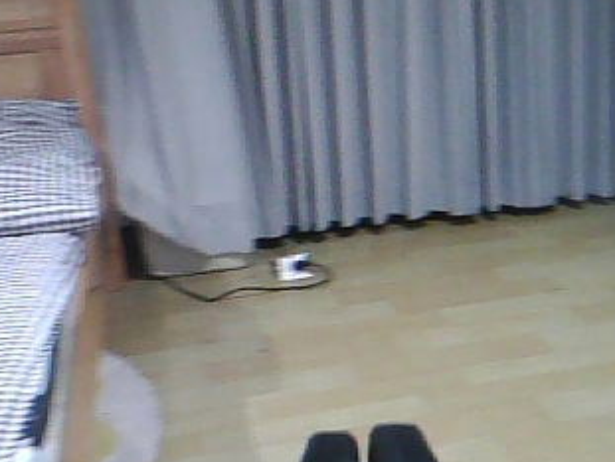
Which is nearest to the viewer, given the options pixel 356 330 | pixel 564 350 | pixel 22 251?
pixel 22 251

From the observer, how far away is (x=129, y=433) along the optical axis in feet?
7.041

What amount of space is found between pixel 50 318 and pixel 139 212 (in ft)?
4.778

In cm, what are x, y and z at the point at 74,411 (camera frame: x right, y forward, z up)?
(-34.7, 149.0, -27.2)

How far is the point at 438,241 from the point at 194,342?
0.998 metres

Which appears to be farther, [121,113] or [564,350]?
[121,113]

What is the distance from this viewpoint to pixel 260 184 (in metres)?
3.241

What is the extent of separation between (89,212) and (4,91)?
100.0 centimetres

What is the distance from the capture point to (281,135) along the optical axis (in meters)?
3.235

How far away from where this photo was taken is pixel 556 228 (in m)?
3.285

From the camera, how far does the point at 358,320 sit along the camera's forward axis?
266.1cm

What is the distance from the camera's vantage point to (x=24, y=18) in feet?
9.192

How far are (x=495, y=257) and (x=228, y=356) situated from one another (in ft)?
3.275

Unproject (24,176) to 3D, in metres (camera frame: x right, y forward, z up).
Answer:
(-0.582, 2.077, 0.112)

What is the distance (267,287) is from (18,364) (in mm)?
1614

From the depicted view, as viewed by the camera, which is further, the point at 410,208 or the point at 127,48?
the point at 410,208

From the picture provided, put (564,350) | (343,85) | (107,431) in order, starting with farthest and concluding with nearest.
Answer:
(343,85)
(564,350)
(107,431)

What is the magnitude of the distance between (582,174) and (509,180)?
26.3 cm

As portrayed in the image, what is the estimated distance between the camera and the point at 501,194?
11.249 feet

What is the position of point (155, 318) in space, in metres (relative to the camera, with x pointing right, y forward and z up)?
(-0.425, 2.792, -0.250)

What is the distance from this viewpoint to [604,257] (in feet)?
9.812

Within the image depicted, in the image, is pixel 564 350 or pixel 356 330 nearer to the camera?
pixel 564 350

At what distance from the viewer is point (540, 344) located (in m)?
2.425
